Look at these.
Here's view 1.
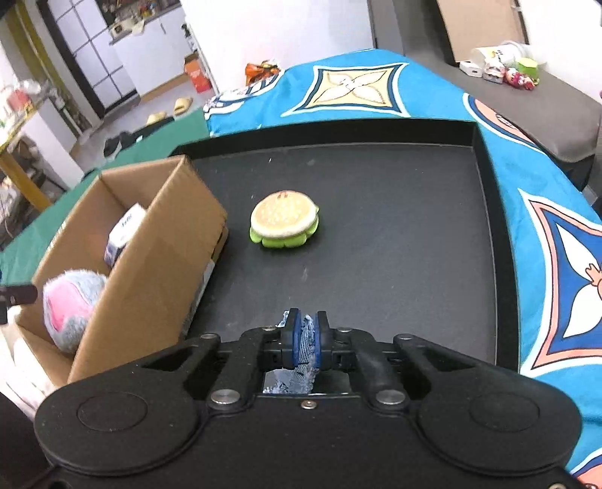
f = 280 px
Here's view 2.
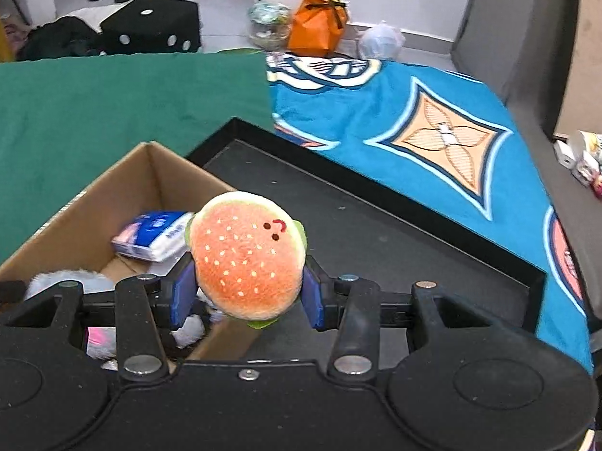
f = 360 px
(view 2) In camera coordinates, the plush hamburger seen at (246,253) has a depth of 121 mm.
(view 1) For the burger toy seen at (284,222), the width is 60 mm.
